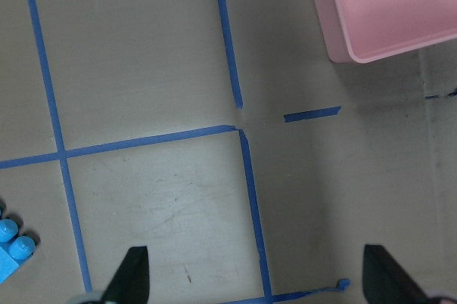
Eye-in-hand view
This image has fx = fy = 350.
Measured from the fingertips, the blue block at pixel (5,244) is 436 millimetres away.
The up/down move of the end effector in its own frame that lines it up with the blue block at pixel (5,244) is 133 millimetres down.
